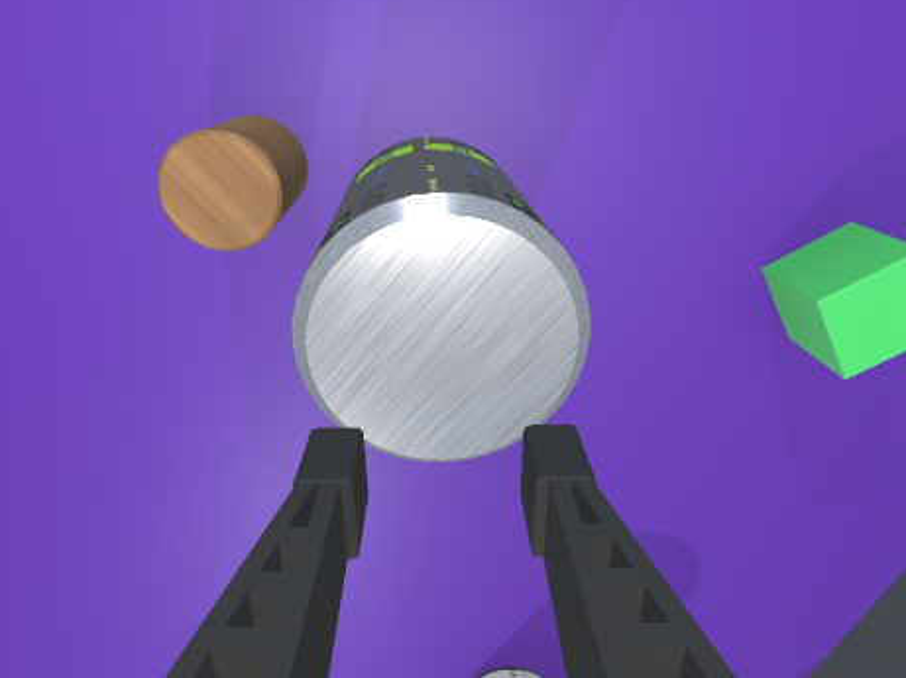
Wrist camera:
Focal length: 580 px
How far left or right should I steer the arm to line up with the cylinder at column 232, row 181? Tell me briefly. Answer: 0.07 meters to the left, roughly.
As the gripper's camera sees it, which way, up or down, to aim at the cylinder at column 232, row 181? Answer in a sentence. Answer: That's a move up.
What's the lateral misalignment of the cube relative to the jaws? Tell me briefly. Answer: About 0.16 meters to the right.
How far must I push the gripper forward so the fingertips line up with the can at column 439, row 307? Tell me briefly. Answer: 0.03 meters forward.
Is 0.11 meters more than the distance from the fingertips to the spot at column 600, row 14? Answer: No.
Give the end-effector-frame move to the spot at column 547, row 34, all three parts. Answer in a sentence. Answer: Shift 0.04 meters to the right, 0.09 meters up and 0.14 meters forward.
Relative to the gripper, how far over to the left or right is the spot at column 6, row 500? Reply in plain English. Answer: 0.22 meters to the left to line up with the spot at column 6, row 500.
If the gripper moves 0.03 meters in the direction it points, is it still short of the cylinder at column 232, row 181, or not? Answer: Yes.
